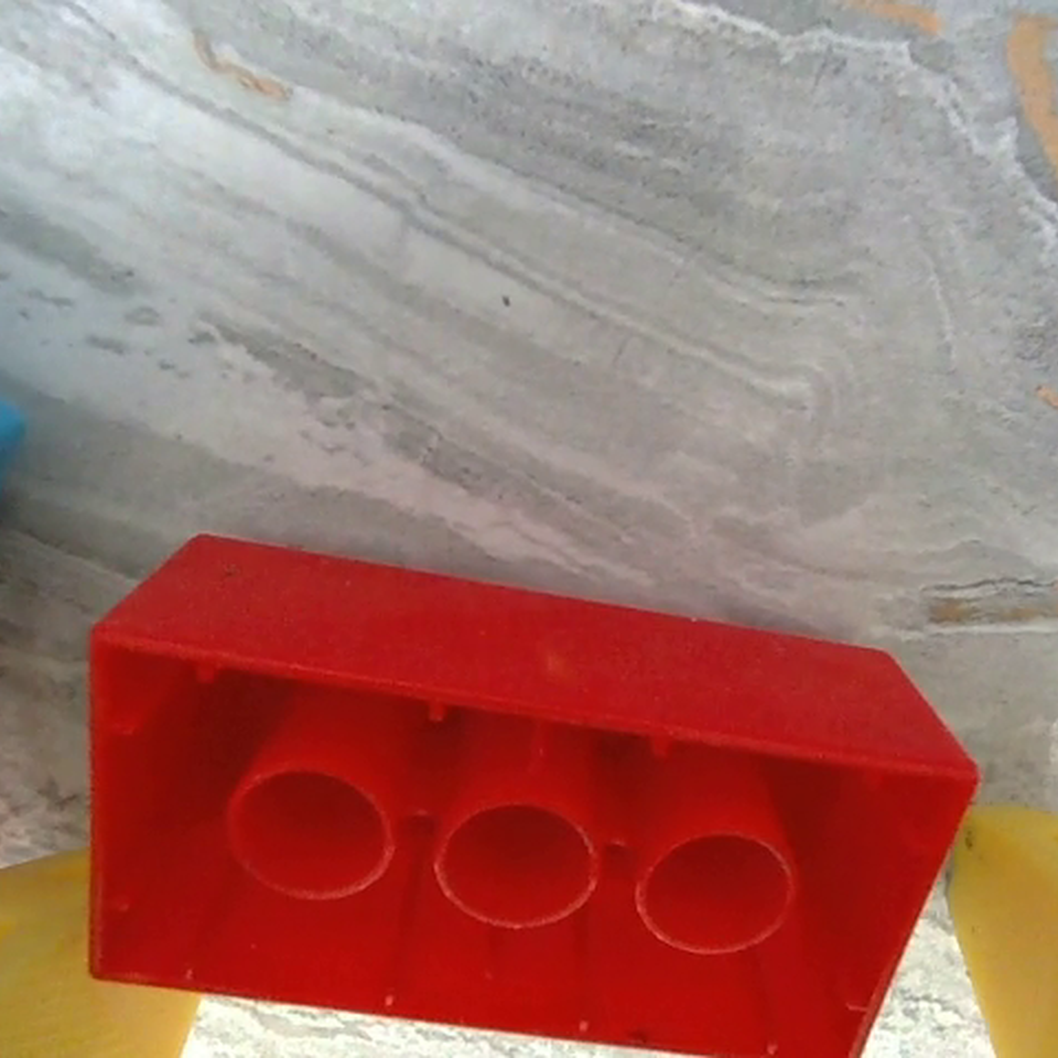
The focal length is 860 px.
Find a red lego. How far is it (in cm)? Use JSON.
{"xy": [393, 792], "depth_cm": 6.5}
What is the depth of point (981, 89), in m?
0.068
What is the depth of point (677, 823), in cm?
6.7
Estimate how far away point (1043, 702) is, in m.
0.087
